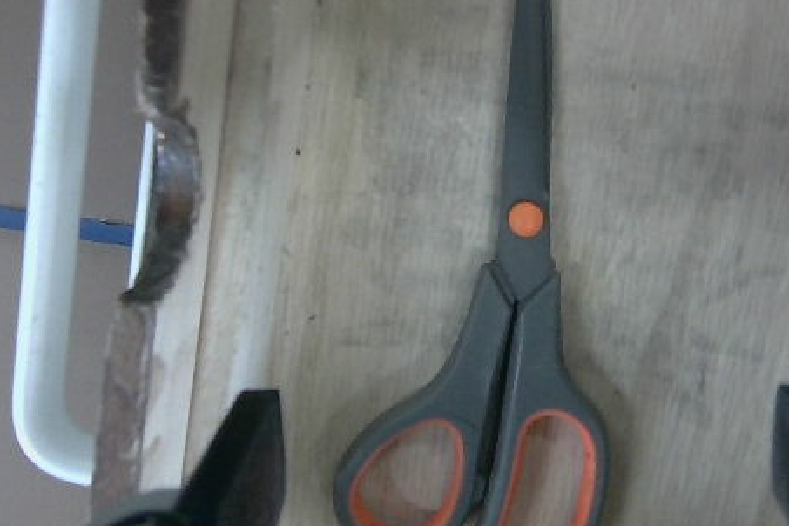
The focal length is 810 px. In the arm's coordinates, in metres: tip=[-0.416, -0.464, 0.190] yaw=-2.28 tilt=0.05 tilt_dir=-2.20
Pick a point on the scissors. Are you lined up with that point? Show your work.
Scissors: pixel (500, 432)
Spot straight below the gripper: (496, 361)
Gap right in the image ≈ 0.001 m
Gap up in the image ≈ -0.020 m
Image right, in the arm's axes = (cos(yaw), sin(yaw)) = (cos(-2.28), sin(-2.28)) = (-0.651, -0.759)
Image up, in the arm's axes = (-sin(yaw), cos(yaw)) = (0.759, -0.651)
Move = gap right × image right + gap up × image up = 0.001 × (-0.651, -0.759) + (-0.020) × (0.759, -0.651) = (-0.016, 0.012) m
New position = tip + move = (-0.416, -0.464) + (-0.016, 0.012) = (-0.432, -0.452) m
Distance to move = √((-0.016)² + 0.012²) = 0.02000 m
Lined up (within 0.02 m)? 0.02000 ≥ 0.02, so no
